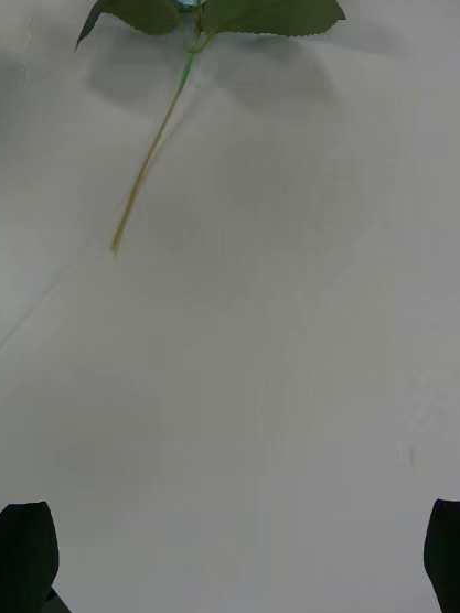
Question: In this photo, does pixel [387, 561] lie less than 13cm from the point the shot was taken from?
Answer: No

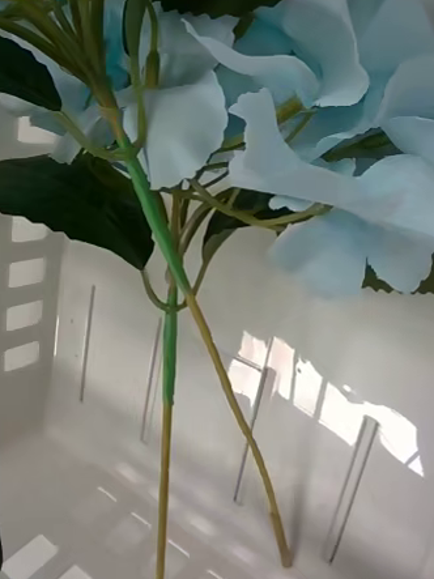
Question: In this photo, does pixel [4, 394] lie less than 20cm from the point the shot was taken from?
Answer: No

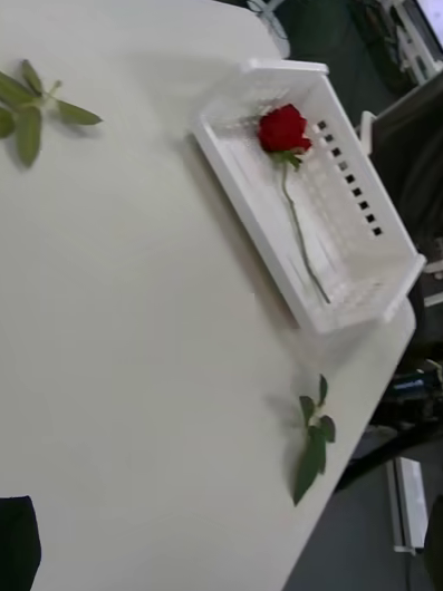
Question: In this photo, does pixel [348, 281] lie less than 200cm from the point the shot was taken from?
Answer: Yes

